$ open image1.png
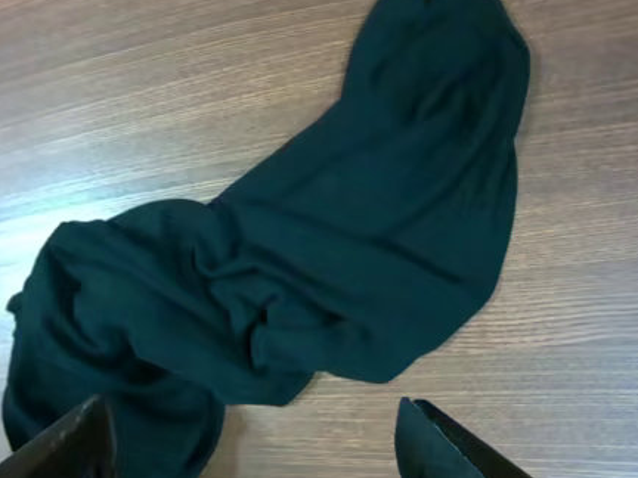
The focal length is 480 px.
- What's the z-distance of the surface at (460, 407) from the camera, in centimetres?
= 33.6
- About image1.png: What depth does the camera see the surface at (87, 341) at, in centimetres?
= 36.1
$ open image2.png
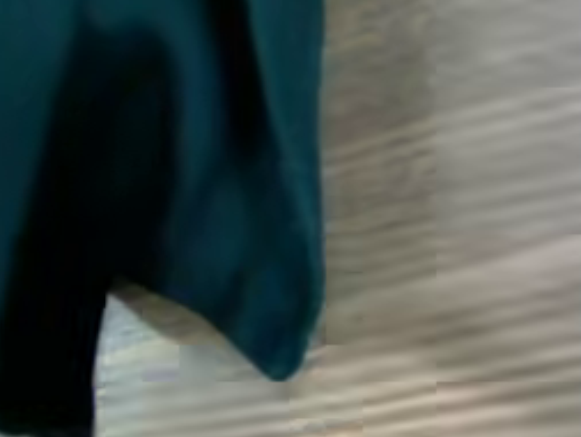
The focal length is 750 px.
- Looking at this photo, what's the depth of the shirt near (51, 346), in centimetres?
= 14.4
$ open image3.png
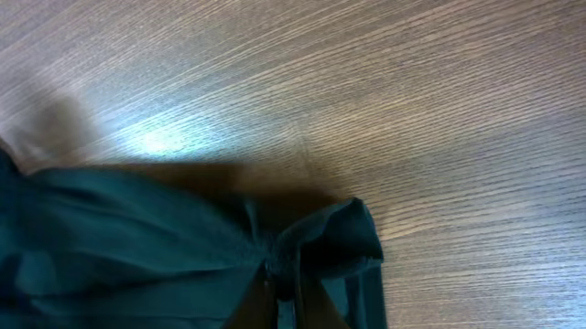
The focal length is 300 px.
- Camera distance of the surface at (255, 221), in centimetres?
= 23.1
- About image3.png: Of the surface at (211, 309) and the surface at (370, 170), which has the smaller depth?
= surface at (370, 170)
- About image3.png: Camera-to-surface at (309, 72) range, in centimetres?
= 21.8
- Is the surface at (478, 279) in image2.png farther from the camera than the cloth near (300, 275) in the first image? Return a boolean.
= False
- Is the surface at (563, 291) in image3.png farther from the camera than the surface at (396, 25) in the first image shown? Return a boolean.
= False
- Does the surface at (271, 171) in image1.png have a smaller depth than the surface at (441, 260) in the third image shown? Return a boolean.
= False
